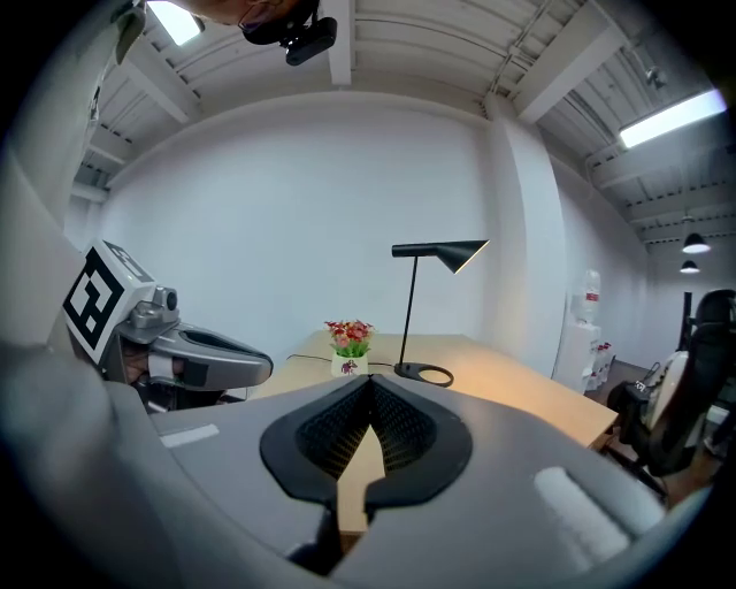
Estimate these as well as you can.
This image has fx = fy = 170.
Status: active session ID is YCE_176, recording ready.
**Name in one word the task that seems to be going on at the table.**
Teleoperation

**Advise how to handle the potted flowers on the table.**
Grip the pot gently around its sides and keep it upright, without squeezing the flowers.

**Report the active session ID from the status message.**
YCE_176

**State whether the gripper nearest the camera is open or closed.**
The gripper looks closed, with its fingertips meeting.

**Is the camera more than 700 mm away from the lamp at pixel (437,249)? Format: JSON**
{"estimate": false}

